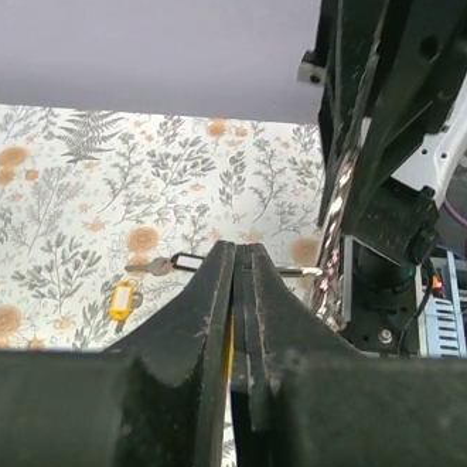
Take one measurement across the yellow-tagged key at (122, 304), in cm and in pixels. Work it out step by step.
Real size ≈ 4.9 cm
Edges: (119, 322), (127, 280)
Apparent size = sqrt((127 - 119)^2 + (322 - 280)^2) = 43 px
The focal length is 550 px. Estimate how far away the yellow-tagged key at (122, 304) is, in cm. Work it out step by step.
Distance from the camera = focal length * real size / apparent size = 550 * 4.9 / 43 = 62.7 cm
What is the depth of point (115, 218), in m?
0.712
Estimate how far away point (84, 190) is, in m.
0.750
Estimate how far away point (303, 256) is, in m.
0.661
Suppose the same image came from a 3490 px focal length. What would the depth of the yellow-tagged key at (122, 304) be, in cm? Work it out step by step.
Distance from the camera = focal length * real size / apparent size = 3490 * 4.9 / 43 = 397.7 cm
